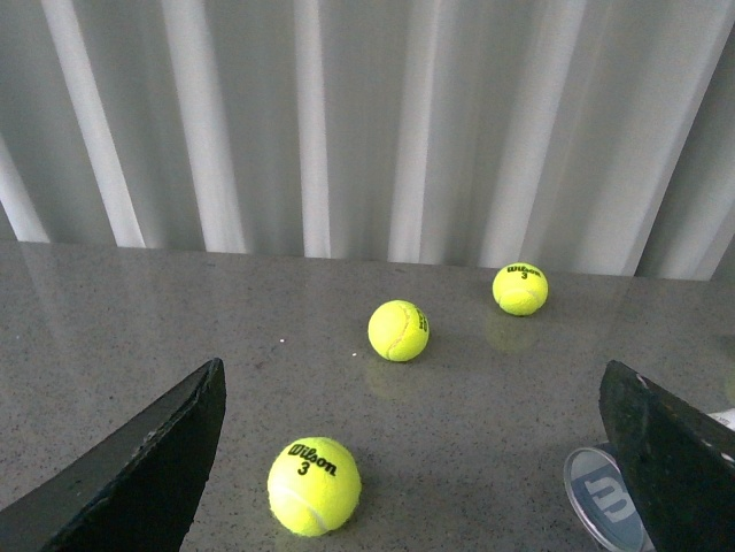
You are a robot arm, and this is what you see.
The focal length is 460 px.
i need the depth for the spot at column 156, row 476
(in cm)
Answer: 7.3 centimeters
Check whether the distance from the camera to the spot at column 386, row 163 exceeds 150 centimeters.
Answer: nope
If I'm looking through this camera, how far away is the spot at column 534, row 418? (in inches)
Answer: 17.8 inches
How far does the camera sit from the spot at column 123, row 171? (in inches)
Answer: 25.2 inches
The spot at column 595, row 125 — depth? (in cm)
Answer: 61.1 centimeters
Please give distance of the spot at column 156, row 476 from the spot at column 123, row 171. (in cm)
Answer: 67.2 centimeters
